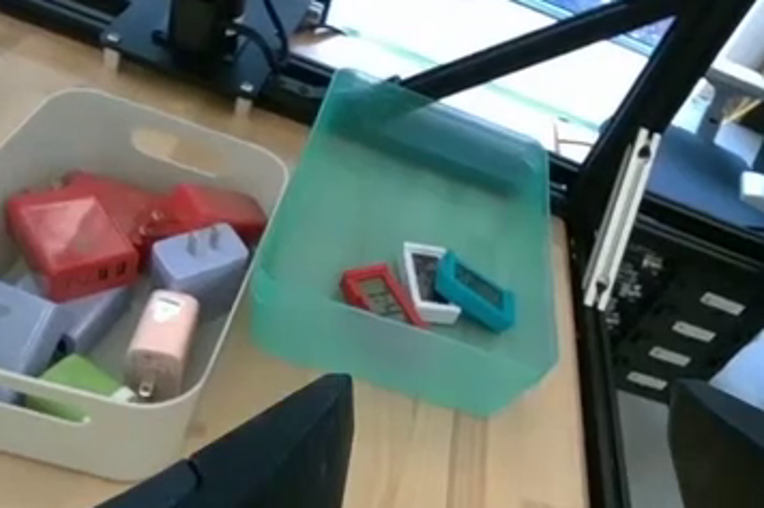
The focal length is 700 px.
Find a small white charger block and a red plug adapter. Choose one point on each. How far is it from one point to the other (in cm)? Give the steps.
Small white charger block: pixel (421, 260), depth: about 51.3 cm
Red plug adapter: pixel (78, 247), depth: about 35.5 cm
Gap in the image plane: about 17.1 cm
Depth gap = 51.3 - 35.5 = 15.8 cm
Distance = sqrt(gap in the image plane^2 + depth gap^2) = sqrt(17.1^2 + 15.8^2) = 23.3 cm
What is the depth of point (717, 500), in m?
0.09
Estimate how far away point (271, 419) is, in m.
0.09
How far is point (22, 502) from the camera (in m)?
0.32
